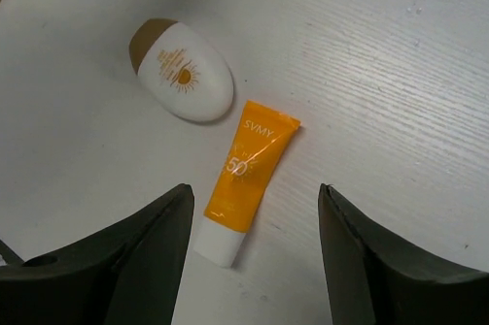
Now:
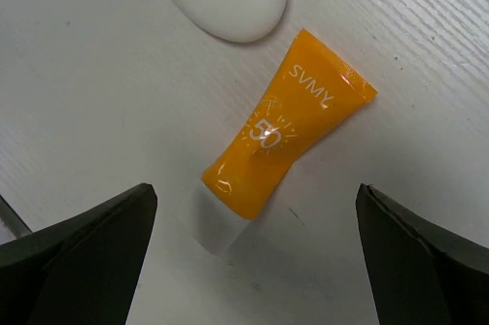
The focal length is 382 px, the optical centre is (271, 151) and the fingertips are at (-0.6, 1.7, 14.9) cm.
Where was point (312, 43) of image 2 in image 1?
[254, 106]
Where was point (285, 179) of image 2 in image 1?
[263, 203]
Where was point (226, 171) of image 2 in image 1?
[217, 199]
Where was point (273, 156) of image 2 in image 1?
[246, 181]
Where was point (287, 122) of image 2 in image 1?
[248, 155]
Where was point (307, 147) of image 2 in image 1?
[270, 175]
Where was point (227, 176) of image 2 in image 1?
[218, 202]
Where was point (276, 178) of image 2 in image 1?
[255, 200]
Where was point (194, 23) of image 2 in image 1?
[179, 117]
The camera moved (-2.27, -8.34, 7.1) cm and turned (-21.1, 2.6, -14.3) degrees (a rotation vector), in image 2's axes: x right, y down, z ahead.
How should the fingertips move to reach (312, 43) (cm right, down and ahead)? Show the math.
Match in image 1: (254, 106)
Lens distortion: small
With the camera's turn undone = (254, 106) rotated by (21.1, -2.6, 14.3) degrees = (266, -55)
Shift in y = -55 − 43 = -98 px
Pixels from centre = -55 − 151 = -206 px
Depth = (focal length × move down − pixels from centre × move ahead) / shift = (382 × (-8.34) − (-206) × 7.1) / (-98) = (-3185.88 − (-1462.6)) / (-98) = -1723.28 / (-98) = 17.6 cm
Right of the camera = (x − centre x) × depth / focal length = (312 − 271) × 17.6 / 382 = 1.9 cm
Down from the camera = (y − centre y) × depth / focal length = (43 − 151) × 17.6 / 382 = -5.0 cm
From the fingertips = (right, down, depth) − fingertips = (1.9, -5.0, 17.6) − (-0.6, 1.7, 14.9) = (2.5, -6.7, 2.7) cm
Between the fingers? no
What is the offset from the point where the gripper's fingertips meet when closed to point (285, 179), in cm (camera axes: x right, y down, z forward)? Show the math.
Match in image 1: (263, 203)
Lens distortion: small
With the camera's turn undone = (263, 203) rotated by (21.1, -2.6, 14.3) degrees = (250, 56)
Shift in y = 56 − 179 = -123 px
Pixels from centre = 56 − 151 = -95 px
Depth = (focal length × move down − pixels from centre × move ahead) / shift = (382 × (-8.34) − (-95) × 7.1) / (-123) = (-3185.88 − (-674.5)) / (-123) = -2511.38 / (-123) = 20.4 cm
Right of the camera = (x − centre x) × depth / focal length = (285 − 271) × 20.4 / 382 = 0.7 cm
Down from the camera = (y − centre y) × depth / focal length = (179 − 151) × 20.4 / 382 = 1.5 cm
From the fingertips = (right, down, depth) − fingertips = (0.7, 1.5, 20.4) − (-0.6, 1.7, 14.9) = (1.3, -0.2, 5.5) cm
Between the fingers? no
